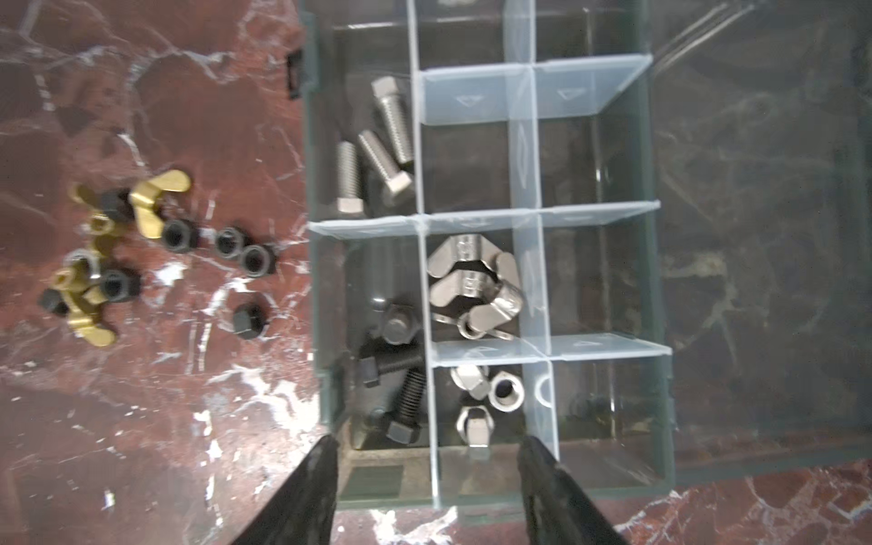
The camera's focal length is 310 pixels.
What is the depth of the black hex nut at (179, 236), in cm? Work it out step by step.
Real span ≈ 2.5 cm
Edges: (161, 233), (197, 239)
Span in pixels = √((197 − 161)² + (239 − 233)²) = 36 px
Depth = focal length × real span ÷ span in pixels = 310 × 2.5 ÷ 36 = 21.5 cm
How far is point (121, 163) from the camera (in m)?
0.226
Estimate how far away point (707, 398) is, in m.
0.215
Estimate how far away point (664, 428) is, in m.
0.172
